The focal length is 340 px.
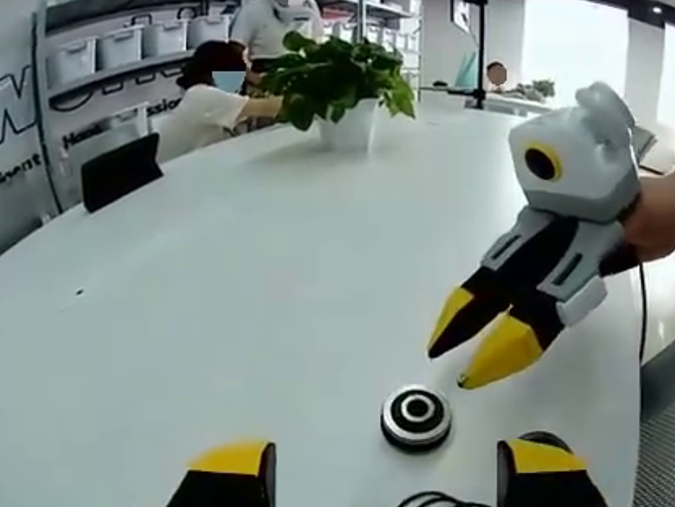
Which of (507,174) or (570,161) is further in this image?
(507,174)

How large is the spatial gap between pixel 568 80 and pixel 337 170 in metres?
4.778

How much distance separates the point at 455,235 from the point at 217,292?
27.9 centimetres

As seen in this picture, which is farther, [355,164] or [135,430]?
[355,164]

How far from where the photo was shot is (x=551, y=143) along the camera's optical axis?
0.159 metres

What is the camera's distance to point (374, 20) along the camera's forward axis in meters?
3.411

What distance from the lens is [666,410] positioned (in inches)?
5.76

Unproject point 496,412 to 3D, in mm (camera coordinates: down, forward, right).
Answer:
(103, 187, 100)

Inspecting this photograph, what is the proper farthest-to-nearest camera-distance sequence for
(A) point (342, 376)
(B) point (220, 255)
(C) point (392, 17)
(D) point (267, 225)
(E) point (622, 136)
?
(C) point (392, 17) > (D) point (267, 225) > (B) point (220, 255) > (A) point (342, 376) > (E) point (622, 136)

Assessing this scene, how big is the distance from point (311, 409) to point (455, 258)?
0.226m

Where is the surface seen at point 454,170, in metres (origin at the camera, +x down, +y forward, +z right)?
(-0.165, 0.625, 0.220)

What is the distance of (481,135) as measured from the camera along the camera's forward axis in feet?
3.105

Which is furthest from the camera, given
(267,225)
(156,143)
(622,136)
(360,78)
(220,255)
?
(156,143)

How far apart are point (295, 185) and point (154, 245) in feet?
0.876

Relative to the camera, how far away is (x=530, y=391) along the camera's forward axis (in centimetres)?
19.5

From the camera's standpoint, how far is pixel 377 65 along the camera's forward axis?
0.683m

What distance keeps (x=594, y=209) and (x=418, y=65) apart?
4.502 metres

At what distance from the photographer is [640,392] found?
16.7cm

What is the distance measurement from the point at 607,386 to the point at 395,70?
28.75 inches

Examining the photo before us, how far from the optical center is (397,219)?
1.462 ft

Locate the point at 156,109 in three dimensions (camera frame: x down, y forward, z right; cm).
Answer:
(-113.5, 224.2, -145.7)

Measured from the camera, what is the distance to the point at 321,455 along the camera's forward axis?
178mm

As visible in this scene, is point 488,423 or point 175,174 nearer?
point 488,423
